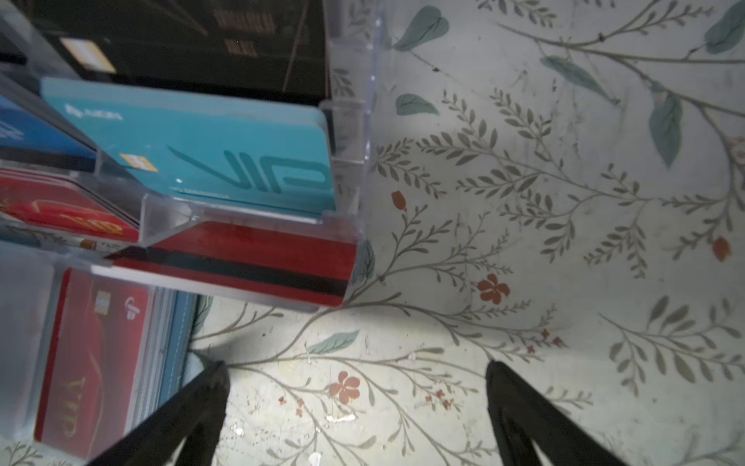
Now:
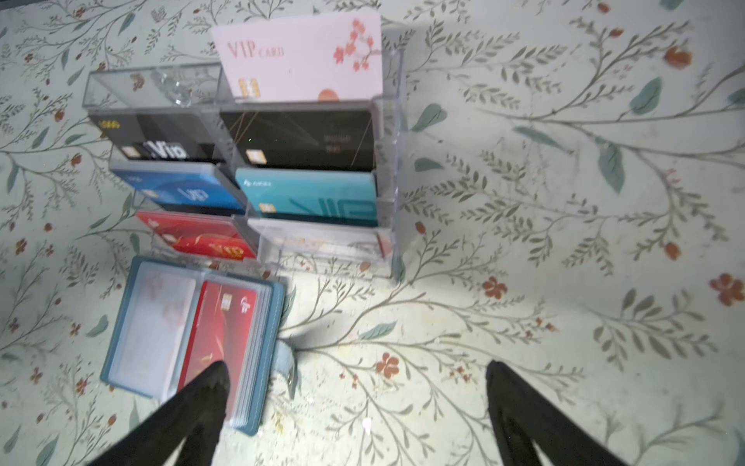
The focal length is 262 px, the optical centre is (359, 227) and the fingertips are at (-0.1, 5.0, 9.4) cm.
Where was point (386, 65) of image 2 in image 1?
out of view
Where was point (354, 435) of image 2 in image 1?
out of view
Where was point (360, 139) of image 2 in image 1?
[294, 30]
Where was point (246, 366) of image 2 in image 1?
[138, 394]
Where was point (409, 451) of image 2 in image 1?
out of view
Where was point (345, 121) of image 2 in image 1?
out of view
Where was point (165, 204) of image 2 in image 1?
out of view
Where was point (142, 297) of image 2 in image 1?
out of view
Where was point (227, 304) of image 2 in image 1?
[105, 306]
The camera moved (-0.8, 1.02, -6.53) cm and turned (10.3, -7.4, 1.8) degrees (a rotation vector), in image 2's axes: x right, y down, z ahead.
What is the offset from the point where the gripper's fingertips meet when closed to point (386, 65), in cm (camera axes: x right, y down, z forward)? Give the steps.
In image 1: out of view, so can't triangulate
Estimated depth ≈ 12.6 cm
Right of the camera ≈ 1.3 cm
Down from the camera ≈ -7.3 cm
Offset = (right, down, depth) − fingertips = (1.3, -7.3, 12.6) − (-0.1, 5.0, 9.4) = (1.4, -12.3, 3.2) cm
Between the fingers? no
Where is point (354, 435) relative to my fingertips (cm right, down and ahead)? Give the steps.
In image 1: out of view, so can't triangulate
Estimated depth ≈ 18.2 cm
Right of the camera ≈ -0.4 cm
Down from the camera ≈ 13.6 cm
Offset = (right, down, depth) − fingertips = (-0.4, 13.6, 18.2) − (-0.1, 5.0, 9.4) = (-0.3, 8.6, 8.8) cm
Between the fingers? no
